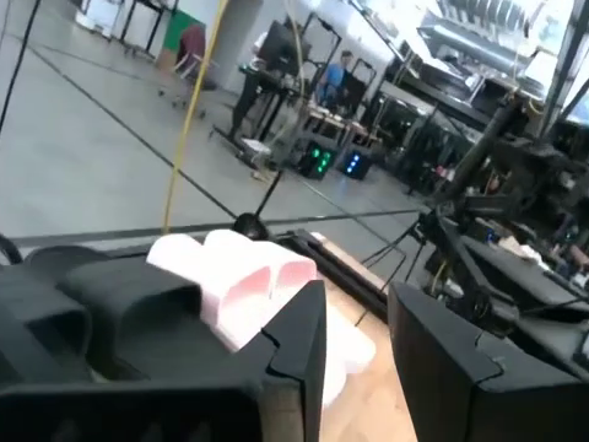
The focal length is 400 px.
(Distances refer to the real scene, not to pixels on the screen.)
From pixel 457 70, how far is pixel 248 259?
5.065 metres

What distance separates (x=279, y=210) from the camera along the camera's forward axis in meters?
3.472

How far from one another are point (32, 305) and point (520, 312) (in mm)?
943

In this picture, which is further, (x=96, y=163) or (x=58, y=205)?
(x=96, y=163)

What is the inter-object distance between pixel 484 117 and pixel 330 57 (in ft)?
6.494

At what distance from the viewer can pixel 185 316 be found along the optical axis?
0.346 meters

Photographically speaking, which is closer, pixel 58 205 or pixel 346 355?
pixel 346 355

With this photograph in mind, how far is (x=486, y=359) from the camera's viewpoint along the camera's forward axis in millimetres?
63

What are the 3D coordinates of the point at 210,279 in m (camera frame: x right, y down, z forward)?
(-0.076, 0.053, 0.369)

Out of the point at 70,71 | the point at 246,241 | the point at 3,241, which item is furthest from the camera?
the point at 70,71

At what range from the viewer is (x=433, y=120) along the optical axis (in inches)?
190.18

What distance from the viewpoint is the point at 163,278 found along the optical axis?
13.13 inches

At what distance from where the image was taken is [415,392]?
3.26 inches

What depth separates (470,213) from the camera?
0.802m

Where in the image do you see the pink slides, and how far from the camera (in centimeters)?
(232, 276), 38.5 centimeters

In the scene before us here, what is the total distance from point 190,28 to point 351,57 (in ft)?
7.259

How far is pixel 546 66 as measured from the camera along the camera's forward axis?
4.262m

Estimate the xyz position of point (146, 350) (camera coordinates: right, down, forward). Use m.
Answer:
(-0.108, 0.095, 0.298)
